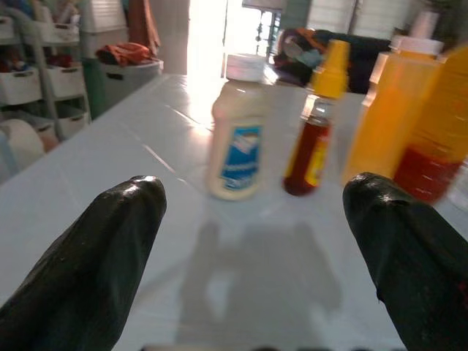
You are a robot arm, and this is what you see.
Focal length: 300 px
length estimate for the white bottle seen at (239,110): 134 mm
the white bottle seen at (239,110) distance from the sauce bottle seen at (303,177): 105 mm
farther from viewpoint the white bottle seen at (239,110) vs the sauce bottle seen at (303,177): the sauce bottle
